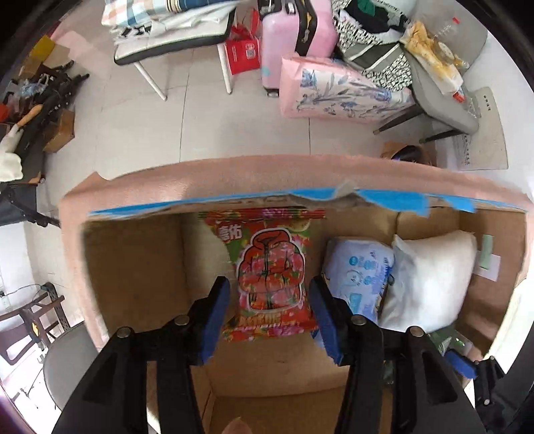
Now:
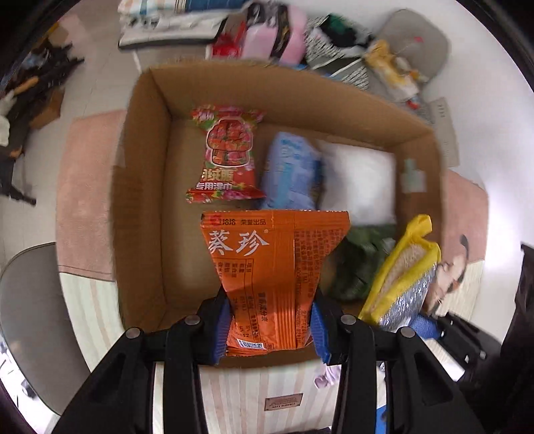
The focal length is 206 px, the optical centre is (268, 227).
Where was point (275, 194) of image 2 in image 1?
hidden
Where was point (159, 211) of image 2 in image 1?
hidden
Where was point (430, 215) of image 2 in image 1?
[495, 307]
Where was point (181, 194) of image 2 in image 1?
hidden
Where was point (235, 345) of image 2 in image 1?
out of view
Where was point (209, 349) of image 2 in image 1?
on the gripper
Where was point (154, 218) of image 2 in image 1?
hidden
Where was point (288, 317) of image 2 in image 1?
out of view
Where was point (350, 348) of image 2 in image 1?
on the gripper
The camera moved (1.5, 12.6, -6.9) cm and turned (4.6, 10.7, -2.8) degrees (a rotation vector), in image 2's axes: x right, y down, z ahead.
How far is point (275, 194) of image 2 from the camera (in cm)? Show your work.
Match in image 1: hidden, so can't triangulate
Depth: about 21.4 cm
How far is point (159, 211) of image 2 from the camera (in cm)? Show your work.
Match in image 1: hidden, so can't triangulate
Depth: about 21.5 cm
